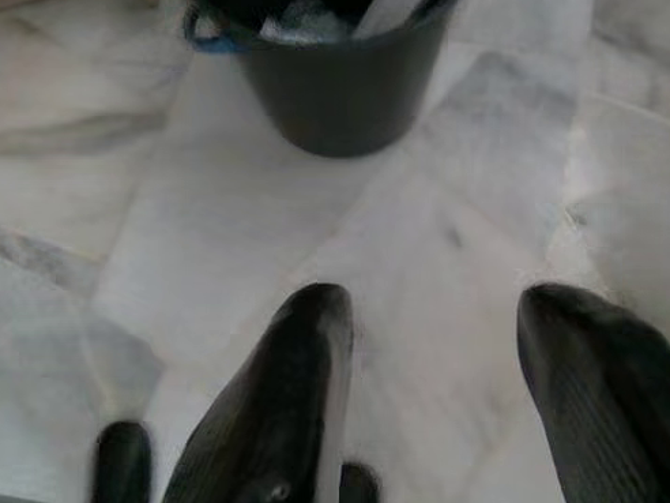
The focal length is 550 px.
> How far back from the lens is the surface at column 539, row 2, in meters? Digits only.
0.756
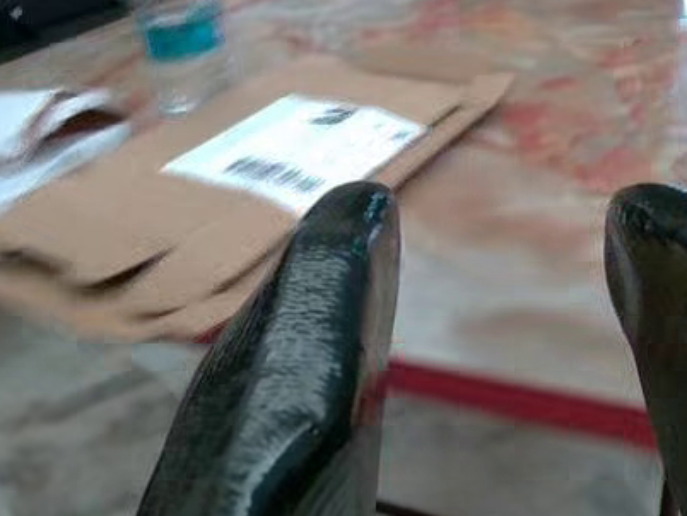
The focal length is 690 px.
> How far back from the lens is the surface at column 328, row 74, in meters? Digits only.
0.445
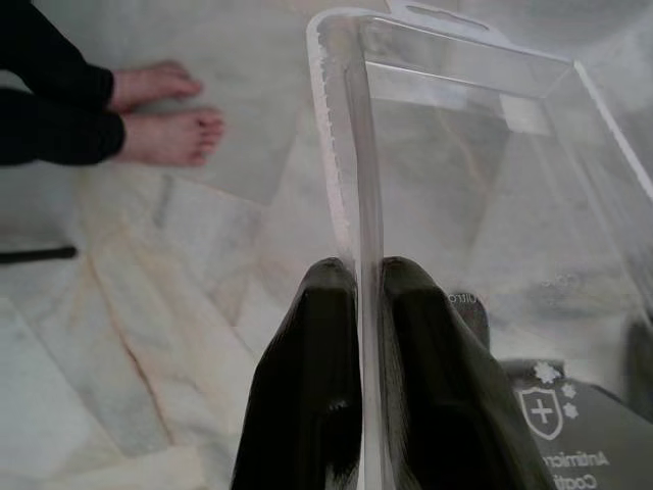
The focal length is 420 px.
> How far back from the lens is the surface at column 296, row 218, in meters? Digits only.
0.696
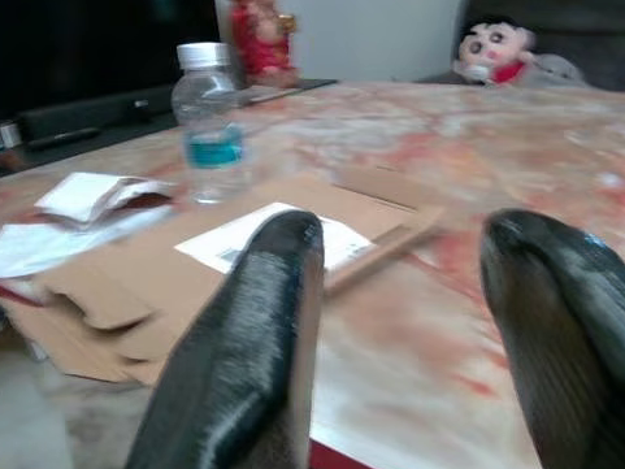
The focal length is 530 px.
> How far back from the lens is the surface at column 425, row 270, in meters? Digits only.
0.350
